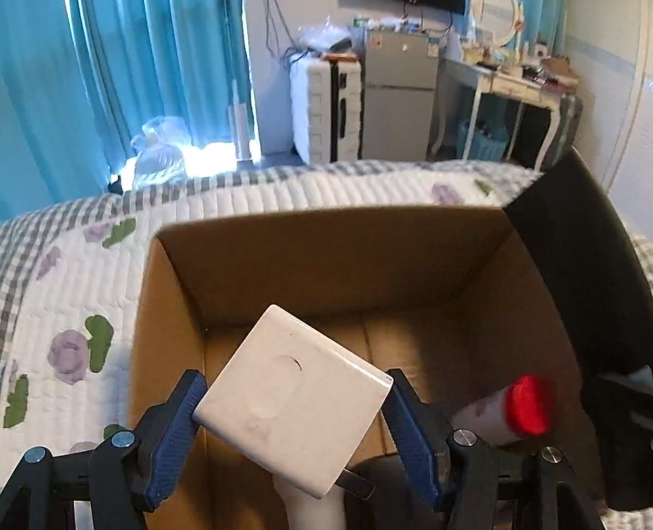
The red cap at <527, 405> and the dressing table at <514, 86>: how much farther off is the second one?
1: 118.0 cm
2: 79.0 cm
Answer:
1: 118.0 cm
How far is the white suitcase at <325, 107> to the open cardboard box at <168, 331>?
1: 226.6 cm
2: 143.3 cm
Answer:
2: 143.3 cm
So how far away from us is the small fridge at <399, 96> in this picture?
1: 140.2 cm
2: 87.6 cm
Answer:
1: 140.2 cm
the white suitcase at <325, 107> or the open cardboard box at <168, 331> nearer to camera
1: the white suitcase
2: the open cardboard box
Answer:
2: the open cardboard box
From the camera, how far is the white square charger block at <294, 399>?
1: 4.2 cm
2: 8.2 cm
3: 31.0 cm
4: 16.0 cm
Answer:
2: 8.2 cm
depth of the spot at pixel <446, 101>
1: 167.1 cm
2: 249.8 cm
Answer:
1: 167.1 cm
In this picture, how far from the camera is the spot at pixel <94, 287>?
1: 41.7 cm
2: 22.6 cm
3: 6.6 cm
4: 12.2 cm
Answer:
2: 22.6 cm
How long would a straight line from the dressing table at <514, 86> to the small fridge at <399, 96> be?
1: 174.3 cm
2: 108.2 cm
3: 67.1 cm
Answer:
3: 67.1 cm
